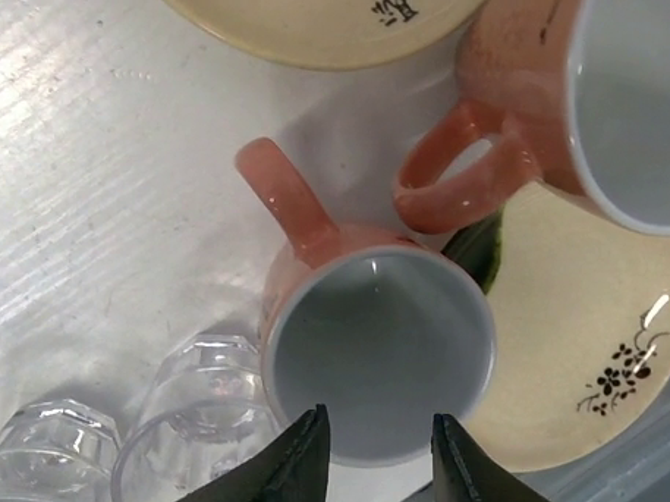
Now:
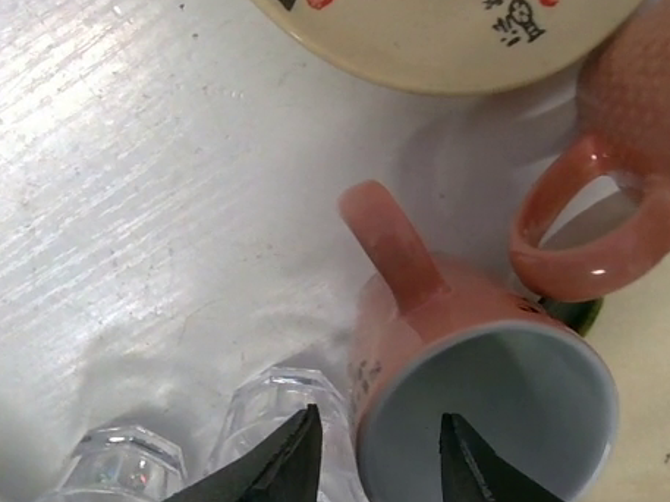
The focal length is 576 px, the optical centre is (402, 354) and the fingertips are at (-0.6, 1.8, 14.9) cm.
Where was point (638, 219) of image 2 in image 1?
[492, 156]
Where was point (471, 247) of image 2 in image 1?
[373, 212]
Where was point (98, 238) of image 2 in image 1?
[20, 215]
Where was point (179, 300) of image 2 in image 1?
[102, 273]
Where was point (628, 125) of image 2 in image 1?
[486, 86]
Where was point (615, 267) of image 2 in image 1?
[476, 198]
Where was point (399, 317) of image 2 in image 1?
[295, 257]
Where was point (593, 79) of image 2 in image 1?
[463, 56]
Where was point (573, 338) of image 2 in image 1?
[443, 260]
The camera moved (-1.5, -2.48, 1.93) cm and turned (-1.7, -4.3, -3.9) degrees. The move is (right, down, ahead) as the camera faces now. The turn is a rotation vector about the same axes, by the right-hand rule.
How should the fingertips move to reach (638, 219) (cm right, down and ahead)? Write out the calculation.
In image 1: (492, 156)
Lens distortion: small
Without the rotation = (492, 156) rotated by (1.7, 4.3, 3.9) degrees = (552, 142)
Shift in x = 552 − 638 = -86 px
Pixels from centre = 552 − 402 = 150 px
Depth = (focal length × move right − pixels from centre × move ahead) / shift = (576 × (-1.5) − 150 × 1.93) / (-86) = (-864 − 289.5) / (-86) = -1153.5 / (-86) = 13.4 cm
Right of the camera = (x − centre x) × depth / focal length = (638 − 402) × 13.4 / 576 = 5.5 cm
Down from the camera = (y − centre y) × depth / focal length = (219 − 354) × 13.4 / 576 = -3.1 cm
From the fingertips = (right, down, depth) − fingertips = (5.5, -3.1, 13.4) − (-0.6, 1.8, 14.9) = (6.1, -4.9, -1.5) cm
Is that point where the fingertips would close? no
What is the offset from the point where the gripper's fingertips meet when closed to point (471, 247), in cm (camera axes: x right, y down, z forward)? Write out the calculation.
In image 1: (373, 212)
Lens distortion: small
Without the rotation = (373, 212) rotated by (1.7, 4.3, 3.9) degrees = (427, 194)
Shift in y = 194 − 247 = -53 px
Pixels from centre = 194 − 354 = -160 px
Depth = (focal length × move down − pixels from centre × move ahead) / shift = (576 × (-2.48) − (-160) × 1.93) / (-53) = (-1428.48 − (-308.8)) / (-53) = -1119.68 / (-53) = 21.1 cm
Right of the camera = (x − centre x) × depth / focal length = (471 − 402) × 21.1 / 576 = 2.5 cm
Down from the camera = (y − centre y) × depth / focal length = (247 − 354) × 21.1 / 576 = -3.9 cm
From the fingertips = (right, down, depth) − fingertips = (2.5, -3.9, 21.1) − (-0.6, 1.8, 14.9) = (3.1, -5.7, 6.2) cm
Is that point where the fingertips would close? no
